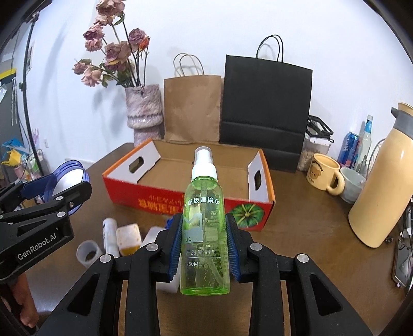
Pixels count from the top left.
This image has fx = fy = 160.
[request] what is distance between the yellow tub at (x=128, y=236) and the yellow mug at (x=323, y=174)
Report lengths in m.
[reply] 0.469 m
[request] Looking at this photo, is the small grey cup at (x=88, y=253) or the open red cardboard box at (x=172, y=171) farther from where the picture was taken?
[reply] the open red cardboard box
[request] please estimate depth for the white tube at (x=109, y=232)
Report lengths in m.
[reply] 0.210 m
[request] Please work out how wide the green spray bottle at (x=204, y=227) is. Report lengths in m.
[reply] 0.029 m
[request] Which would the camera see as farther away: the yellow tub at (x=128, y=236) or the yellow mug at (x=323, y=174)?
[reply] the yellow mug
